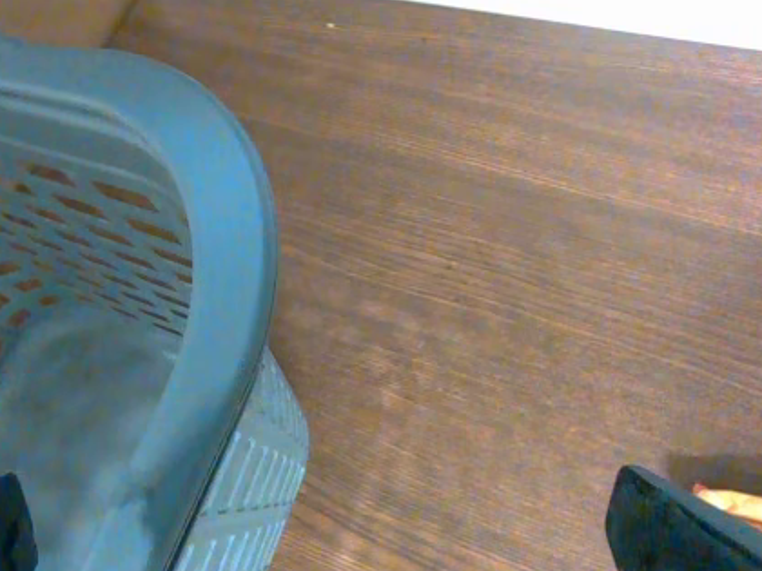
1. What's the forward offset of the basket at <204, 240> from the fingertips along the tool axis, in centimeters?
5.5 cm along the approach axis.
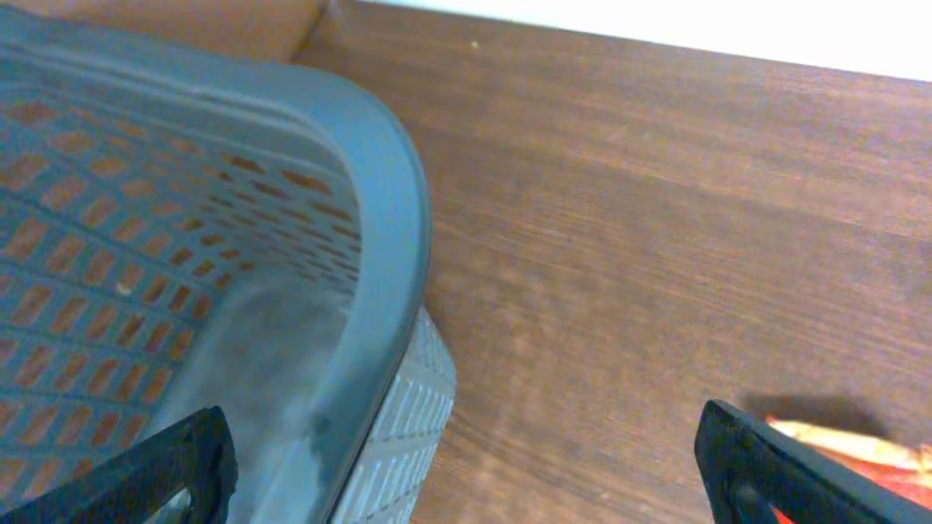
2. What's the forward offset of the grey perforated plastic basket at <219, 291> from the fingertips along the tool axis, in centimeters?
28.0 cm along the approach axis.
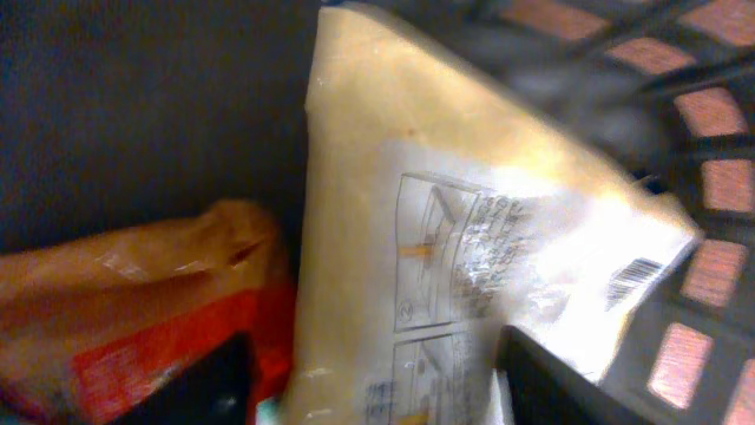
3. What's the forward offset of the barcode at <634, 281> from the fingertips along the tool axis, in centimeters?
3.0 cm along the approach axis.
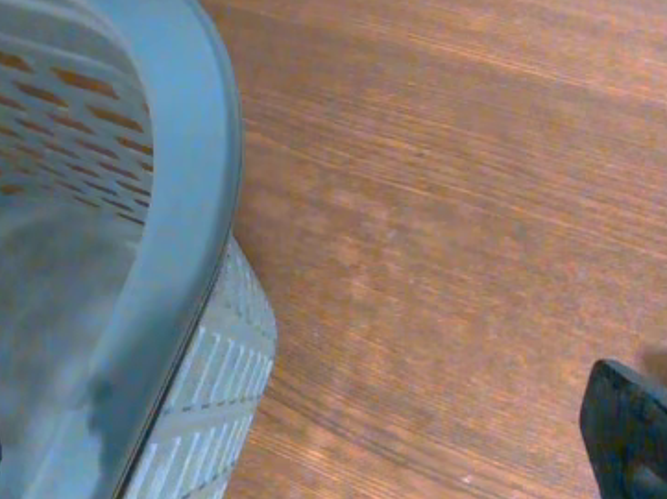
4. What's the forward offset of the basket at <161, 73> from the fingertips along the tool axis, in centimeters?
5.0 cm along the approach axis.
